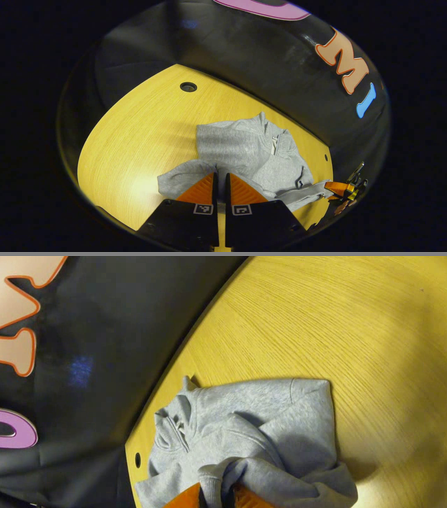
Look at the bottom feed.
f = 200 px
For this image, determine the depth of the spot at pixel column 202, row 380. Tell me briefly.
Looks like 0.391 m.
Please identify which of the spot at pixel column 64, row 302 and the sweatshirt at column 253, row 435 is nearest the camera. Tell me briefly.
Should be the sweatshirt at column 253, row 435.
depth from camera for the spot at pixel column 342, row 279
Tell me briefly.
Maybe 0.201 m.
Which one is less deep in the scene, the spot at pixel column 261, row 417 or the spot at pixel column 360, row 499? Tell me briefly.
the spot at pixel column 360, row 499
